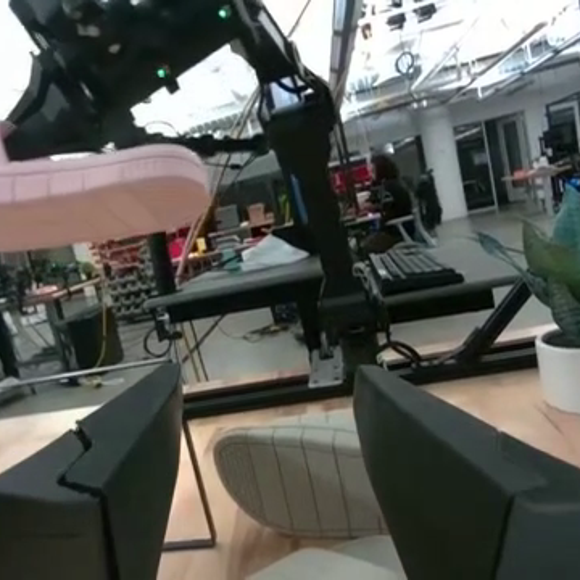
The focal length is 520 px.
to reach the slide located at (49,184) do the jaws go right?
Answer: No.
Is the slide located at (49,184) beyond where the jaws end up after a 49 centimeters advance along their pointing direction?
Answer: No.
